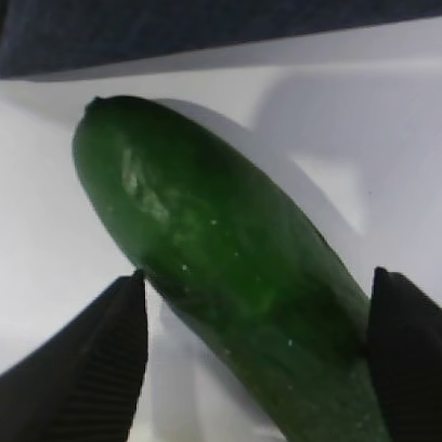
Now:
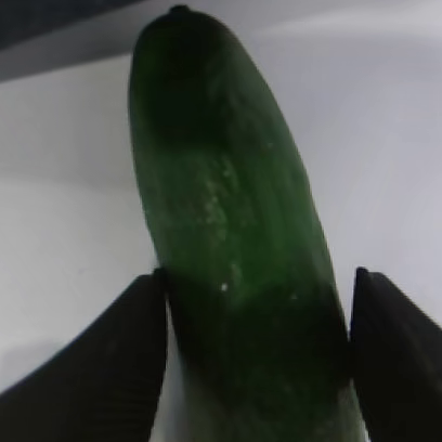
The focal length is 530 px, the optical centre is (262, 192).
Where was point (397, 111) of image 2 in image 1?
out of view
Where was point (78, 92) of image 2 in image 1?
[209, 89]
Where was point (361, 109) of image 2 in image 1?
[440, 143]
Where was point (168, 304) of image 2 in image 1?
on the gripper
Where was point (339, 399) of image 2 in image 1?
moved
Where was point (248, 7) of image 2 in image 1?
[360, 37]
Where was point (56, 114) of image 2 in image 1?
[189, 105]
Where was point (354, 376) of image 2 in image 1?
on the gripper
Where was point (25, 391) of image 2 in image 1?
on the gripper
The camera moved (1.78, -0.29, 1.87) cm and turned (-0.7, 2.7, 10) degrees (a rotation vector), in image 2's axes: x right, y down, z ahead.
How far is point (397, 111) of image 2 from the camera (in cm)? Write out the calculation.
In image 1: out of view, so can't triangulate
Depth by eye: about 17.4 cm
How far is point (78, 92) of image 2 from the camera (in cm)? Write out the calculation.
In image 1: (209, 89)
Lens distortion: small
Corrected for the turn = (209, 89) rotated by (0.7, -2.7, -10) degrees = (166, 95)
Shift in x = 166 - 78 = 88 px
Pixels from centre = 166 - 262 = -96 px
Depth = (focal length * move right - pixels from centre * move ahead) / shift = (530 * 1.78 - (-96) * 1.87) / 88 = (943.4 - (-179.52)) / 88 = 1122.92 / 88 = 12.8 cm
